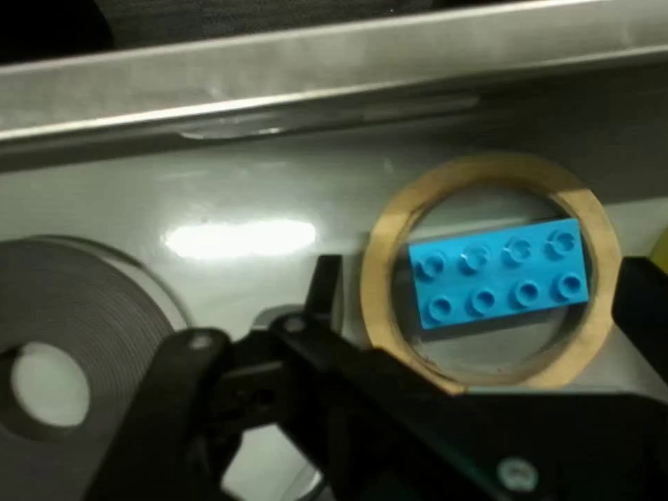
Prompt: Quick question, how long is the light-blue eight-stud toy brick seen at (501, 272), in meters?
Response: 0.076

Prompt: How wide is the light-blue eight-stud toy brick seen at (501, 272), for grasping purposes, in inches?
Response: 1.5

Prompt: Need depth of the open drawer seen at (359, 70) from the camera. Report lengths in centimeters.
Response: 16.2

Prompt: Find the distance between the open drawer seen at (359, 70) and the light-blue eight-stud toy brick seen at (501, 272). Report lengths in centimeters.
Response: 11.0

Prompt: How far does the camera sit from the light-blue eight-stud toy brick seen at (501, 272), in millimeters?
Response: 226

